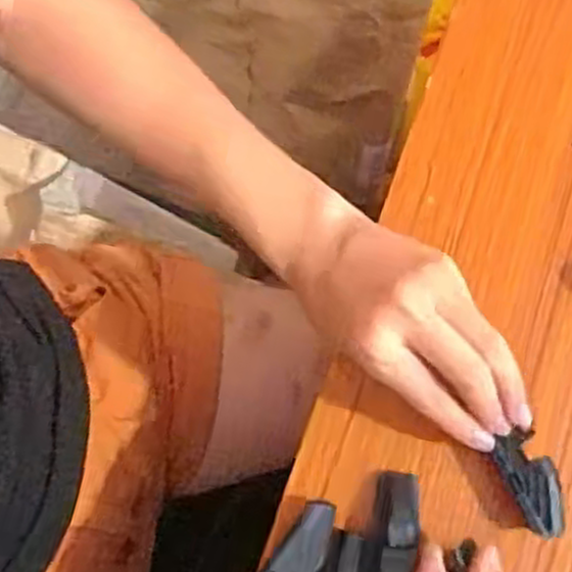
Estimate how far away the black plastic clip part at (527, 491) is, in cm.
36.8
